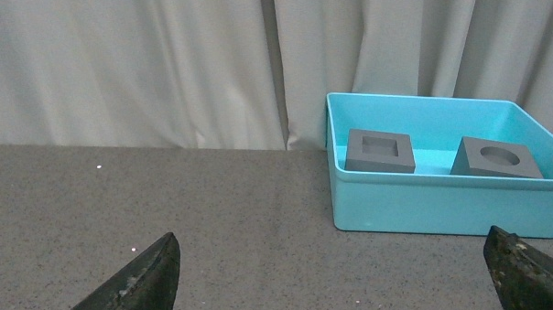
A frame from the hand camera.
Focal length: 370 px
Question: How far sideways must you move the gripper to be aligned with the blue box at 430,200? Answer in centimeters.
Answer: Right: 16.0 centimeters

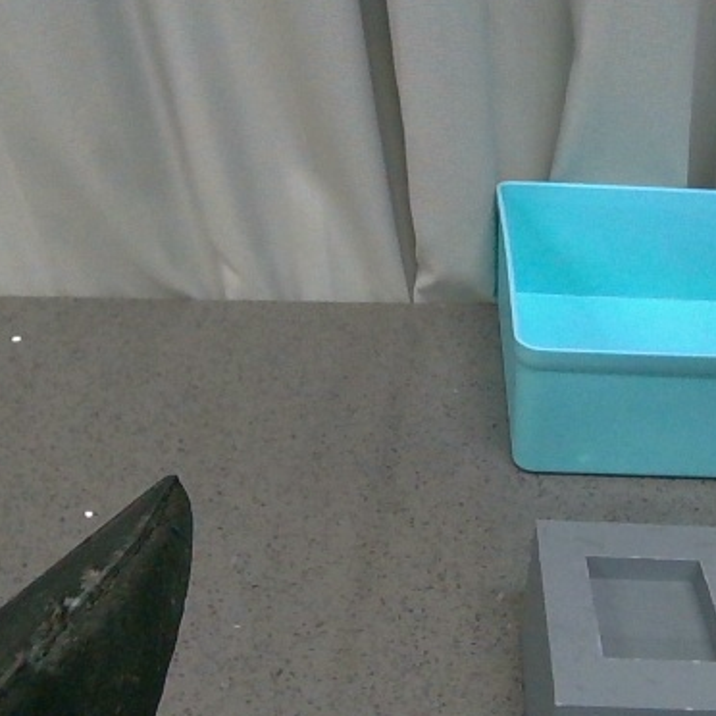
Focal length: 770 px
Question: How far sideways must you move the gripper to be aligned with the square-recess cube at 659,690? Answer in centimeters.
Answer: Right: 7.5 centimeters

